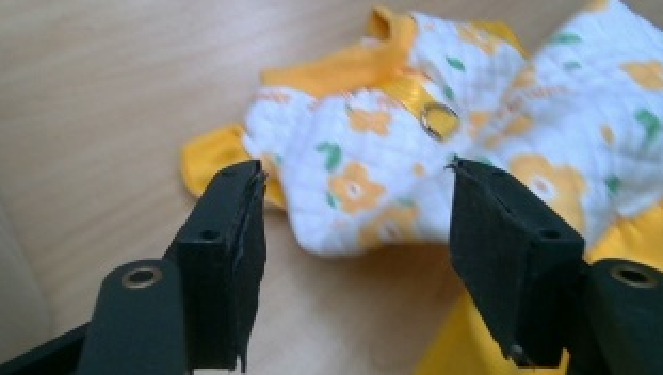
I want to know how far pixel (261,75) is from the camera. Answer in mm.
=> 273 mm
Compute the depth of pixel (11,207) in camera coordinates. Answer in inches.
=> 8.7 in
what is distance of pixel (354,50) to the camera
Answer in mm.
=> 281 mm
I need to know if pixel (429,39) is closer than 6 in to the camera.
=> no
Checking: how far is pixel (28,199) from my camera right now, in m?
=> 0.223 m
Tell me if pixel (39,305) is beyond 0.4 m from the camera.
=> no
